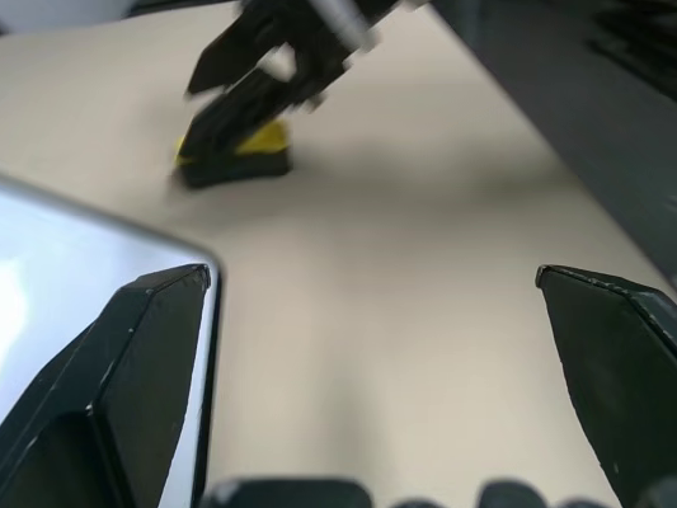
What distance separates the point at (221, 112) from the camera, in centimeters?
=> 26.2
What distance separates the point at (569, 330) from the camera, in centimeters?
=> 9.4
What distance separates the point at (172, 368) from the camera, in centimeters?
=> 8.2
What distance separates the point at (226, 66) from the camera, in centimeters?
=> 25.2
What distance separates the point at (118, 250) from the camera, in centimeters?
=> 20.5
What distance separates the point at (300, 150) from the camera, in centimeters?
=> 31.4
